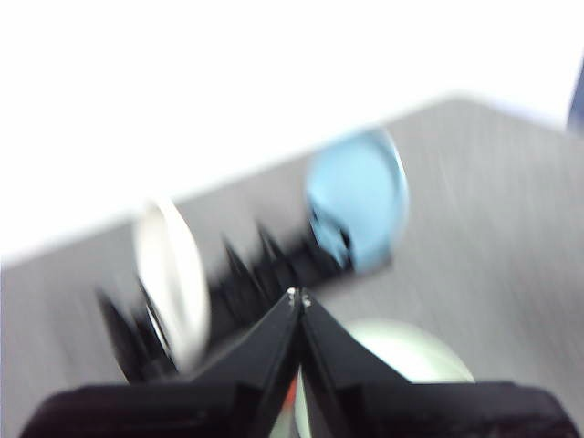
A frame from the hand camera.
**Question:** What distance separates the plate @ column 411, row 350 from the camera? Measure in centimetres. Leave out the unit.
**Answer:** 54.0

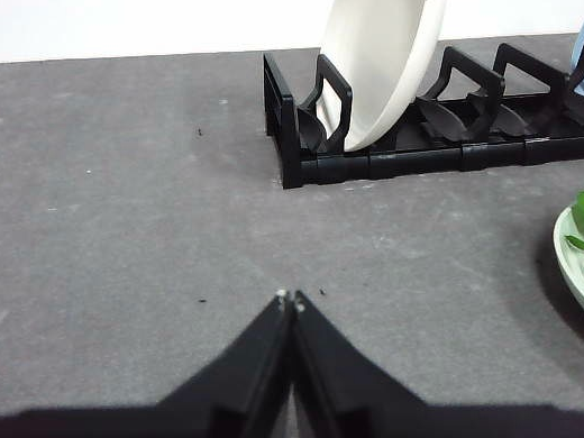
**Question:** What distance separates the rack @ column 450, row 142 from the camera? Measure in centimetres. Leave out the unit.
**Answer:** 45.3

